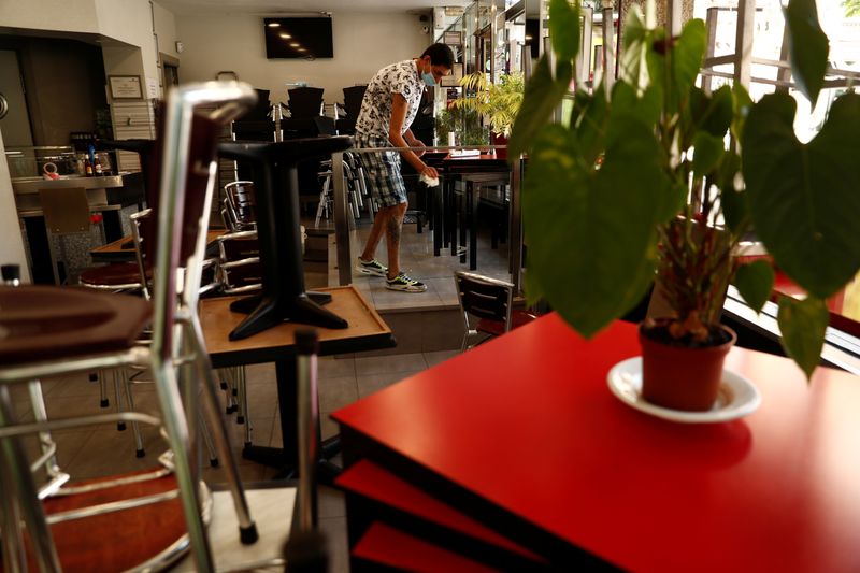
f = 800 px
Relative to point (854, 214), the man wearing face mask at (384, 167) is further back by 3.21 m.
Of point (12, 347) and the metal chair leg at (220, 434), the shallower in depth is point (12, 347).
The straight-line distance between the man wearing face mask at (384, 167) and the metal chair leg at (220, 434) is 3.14 m.
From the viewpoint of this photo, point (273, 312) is 2.60 m away.
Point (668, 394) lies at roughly 1.71 m from the camera.
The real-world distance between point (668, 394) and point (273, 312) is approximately 1.35 m.
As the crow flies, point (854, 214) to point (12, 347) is 1.49 m.
